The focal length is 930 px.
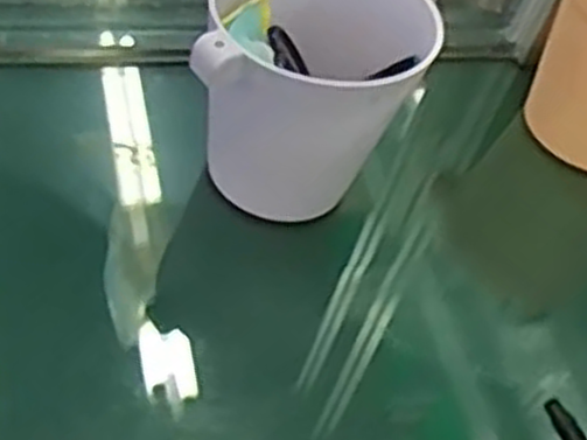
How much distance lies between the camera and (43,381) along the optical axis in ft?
1.75

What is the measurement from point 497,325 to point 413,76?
1.331 ft

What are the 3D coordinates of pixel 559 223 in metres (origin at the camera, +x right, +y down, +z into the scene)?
(0.214, 0.001, 0.816)

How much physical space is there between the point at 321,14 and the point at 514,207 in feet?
0.91

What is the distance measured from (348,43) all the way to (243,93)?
0.12 m

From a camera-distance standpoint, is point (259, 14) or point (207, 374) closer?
point (259, 14)

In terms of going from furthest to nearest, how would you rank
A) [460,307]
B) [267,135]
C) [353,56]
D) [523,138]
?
[460,307]
[523,138]
[353,56]
[267,135]

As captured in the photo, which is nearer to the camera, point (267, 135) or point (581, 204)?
point (267, 135)

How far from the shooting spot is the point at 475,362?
913mm

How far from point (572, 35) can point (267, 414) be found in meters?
0.84

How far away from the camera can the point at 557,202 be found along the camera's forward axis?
0.81 metres

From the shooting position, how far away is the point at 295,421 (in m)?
1.42

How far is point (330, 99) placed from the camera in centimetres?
54.1

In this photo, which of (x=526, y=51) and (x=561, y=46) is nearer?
(x=561, y=46)

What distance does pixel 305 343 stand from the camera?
1.35 metres

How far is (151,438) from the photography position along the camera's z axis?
0.52 metres

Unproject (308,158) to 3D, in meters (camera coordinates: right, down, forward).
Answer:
(0.008, -0.039, 0.594)

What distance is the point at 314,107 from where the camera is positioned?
1.803 feet

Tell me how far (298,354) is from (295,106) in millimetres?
847

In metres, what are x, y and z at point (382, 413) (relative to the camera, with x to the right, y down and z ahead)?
(0.125, 0.286, 1.449)

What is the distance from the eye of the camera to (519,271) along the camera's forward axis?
2.782ft

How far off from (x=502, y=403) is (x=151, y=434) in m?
0.47

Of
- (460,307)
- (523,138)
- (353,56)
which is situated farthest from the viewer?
(460,307)
